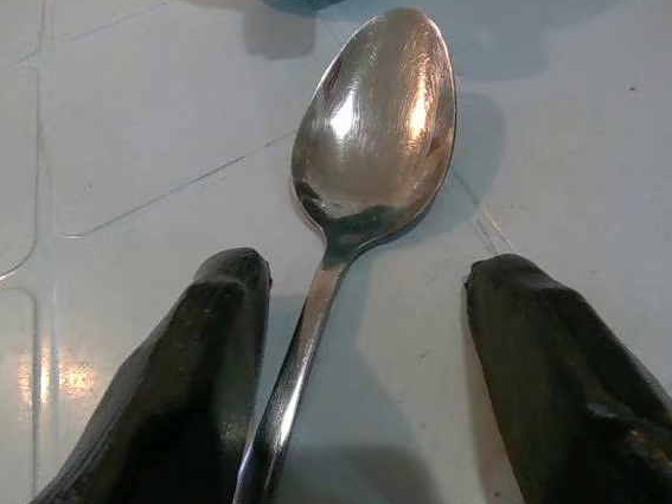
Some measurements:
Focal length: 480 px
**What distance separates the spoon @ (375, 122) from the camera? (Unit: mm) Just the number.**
115

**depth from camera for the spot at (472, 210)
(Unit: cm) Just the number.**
12.1

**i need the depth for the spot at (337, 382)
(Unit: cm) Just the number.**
9.7

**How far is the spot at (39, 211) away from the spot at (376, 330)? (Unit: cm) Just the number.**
10.3

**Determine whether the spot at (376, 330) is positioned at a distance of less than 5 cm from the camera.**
no

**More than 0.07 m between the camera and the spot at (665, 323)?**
yes

